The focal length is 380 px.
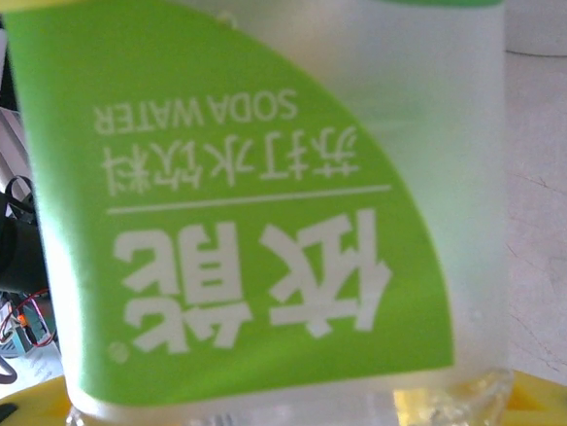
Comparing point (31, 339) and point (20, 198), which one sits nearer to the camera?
point (31, 339)

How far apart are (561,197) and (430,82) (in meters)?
0.237

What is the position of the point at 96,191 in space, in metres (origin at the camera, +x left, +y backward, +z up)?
(0.027, -0.055, 0.003)

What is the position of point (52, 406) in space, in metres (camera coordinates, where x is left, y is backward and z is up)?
(0.038, -0.063, -0.032)

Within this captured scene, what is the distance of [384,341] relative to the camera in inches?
2.34

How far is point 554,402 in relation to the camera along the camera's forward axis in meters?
0.061

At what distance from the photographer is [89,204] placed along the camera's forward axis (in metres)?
0.055

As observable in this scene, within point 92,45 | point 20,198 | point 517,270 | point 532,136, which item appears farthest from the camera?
point 20,198

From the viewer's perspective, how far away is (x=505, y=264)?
23.9 cm

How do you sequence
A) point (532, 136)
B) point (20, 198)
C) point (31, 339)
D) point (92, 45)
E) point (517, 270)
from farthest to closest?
point (20, 198) > point (31, 339) > point (532, 136) > point (517, 270) > point (92, 45)

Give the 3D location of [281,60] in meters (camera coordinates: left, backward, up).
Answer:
(0.000, -0.054, 0.022)

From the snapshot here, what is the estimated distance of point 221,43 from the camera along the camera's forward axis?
54 millimetres

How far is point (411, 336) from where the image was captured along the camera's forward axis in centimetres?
6.0

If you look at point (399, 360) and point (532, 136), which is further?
point (532, 136)

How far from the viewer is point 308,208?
56 mm

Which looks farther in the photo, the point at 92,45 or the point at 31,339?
the point at 31,339

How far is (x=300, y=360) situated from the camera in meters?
0.058

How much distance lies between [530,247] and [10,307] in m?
0.444

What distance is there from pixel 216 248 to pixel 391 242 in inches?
1.06

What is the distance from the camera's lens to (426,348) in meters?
0.061

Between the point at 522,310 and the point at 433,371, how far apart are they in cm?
20.9

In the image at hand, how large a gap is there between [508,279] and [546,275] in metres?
0.021

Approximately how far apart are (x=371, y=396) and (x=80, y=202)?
0.176ft
